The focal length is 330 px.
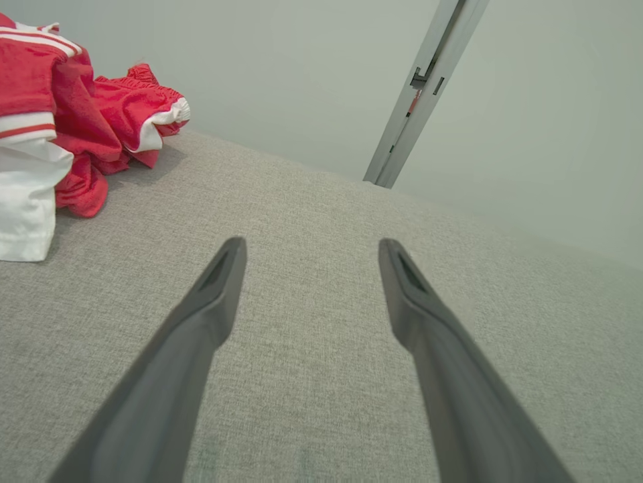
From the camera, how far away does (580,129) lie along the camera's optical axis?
71.5cm

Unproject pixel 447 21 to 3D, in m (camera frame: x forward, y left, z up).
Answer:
(0.589, -0.233, 0.405)

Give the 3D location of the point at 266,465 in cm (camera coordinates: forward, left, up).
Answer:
(16.3, 2.7, -11.3)

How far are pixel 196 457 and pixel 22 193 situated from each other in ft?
0.616

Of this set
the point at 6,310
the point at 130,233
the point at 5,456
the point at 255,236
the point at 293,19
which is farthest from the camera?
the point at 293,19

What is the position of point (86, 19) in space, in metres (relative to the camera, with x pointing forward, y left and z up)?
(0.550, 0.437, 0.414)

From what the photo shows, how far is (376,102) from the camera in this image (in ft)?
2.194

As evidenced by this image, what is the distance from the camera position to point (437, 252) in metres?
0.354

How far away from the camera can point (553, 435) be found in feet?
0.745

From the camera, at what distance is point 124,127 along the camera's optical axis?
0.252m

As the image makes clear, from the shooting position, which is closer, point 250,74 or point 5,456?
point 5,456

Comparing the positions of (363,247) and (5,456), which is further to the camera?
(363,247)

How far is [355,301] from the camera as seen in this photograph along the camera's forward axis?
0.849 ft

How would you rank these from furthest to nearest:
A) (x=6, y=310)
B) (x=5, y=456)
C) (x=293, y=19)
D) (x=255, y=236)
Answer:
(x=293, y=19) > (x=255, y=236) > (x=6, y=310) > (x=5, y=456)

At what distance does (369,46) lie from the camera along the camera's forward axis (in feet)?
1.988

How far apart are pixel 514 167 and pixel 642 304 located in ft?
1.346

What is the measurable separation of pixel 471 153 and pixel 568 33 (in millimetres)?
272

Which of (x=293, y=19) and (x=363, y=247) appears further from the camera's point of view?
(x=293, y=19)

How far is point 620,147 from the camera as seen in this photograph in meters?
0.743

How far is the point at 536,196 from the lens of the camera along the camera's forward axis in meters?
0.813

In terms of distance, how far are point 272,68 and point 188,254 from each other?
51.6 cm

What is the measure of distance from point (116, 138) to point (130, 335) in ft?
0.533

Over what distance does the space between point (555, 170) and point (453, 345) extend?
2.925ft
